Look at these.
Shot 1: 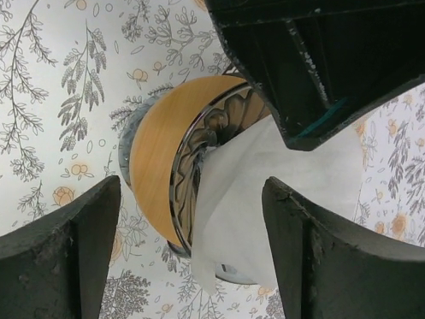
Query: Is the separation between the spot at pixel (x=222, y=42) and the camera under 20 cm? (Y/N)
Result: Y
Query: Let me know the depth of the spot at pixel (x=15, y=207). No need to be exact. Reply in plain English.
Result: 27 cm.
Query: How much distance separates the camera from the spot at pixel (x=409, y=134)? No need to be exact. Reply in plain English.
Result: It's about 47 cm away.
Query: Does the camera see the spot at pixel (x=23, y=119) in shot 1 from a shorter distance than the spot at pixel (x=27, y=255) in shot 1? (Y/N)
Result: N
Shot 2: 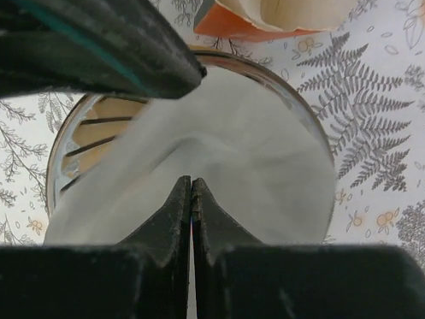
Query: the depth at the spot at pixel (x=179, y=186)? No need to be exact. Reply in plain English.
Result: Depth: 13 cm.
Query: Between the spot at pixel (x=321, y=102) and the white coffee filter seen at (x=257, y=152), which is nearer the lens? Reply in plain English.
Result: The closer one is the white coffee filter seen at (x=257, y=152).
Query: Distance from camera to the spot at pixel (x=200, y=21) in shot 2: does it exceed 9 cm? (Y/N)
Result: Y
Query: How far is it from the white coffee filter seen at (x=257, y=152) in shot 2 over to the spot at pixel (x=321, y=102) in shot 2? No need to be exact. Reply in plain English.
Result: It comes to 18 cm.
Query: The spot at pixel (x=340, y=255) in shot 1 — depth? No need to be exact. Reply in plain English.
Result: 7 cm or so.
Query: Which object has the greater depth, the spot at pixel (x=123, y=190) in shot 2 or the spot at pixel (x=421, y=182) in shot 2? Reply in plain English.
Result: It's the spot at pixel (x=421, y=182) in shot 2.
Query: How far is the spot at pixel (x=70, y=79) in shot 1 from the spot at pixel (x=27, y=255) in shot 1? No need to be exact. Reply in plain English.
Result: I get 24 cm.
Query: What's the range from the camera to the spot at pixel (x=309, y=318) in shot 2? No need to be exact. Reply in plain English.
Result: 3 cm, roughly.
